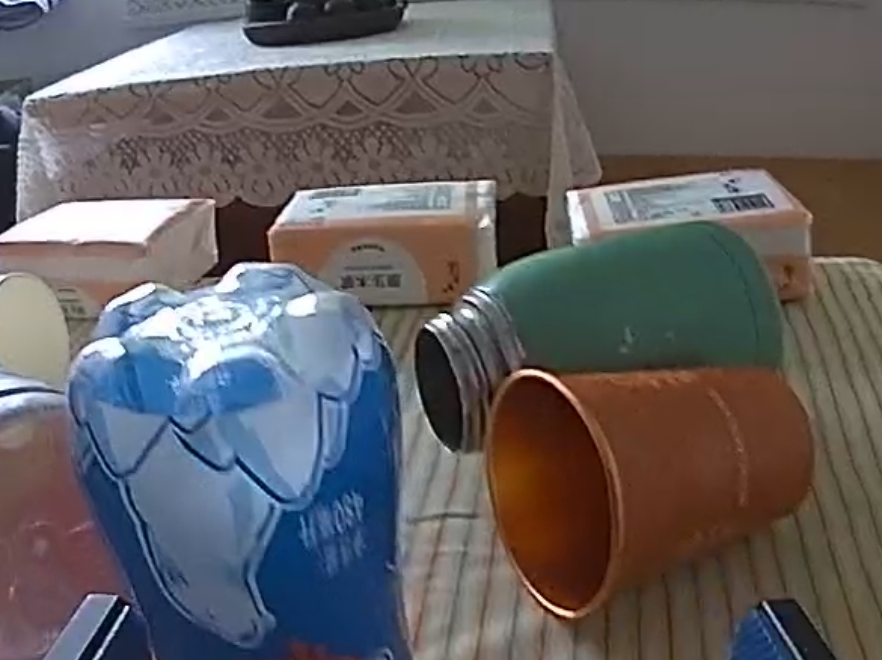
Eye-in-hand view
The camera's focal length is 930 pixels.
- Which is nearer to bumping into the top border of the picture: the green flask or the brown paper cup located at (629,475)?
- The green flask.
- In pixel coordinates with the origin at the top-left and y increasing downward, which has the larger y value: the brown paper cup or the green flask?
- The brown paper cup.
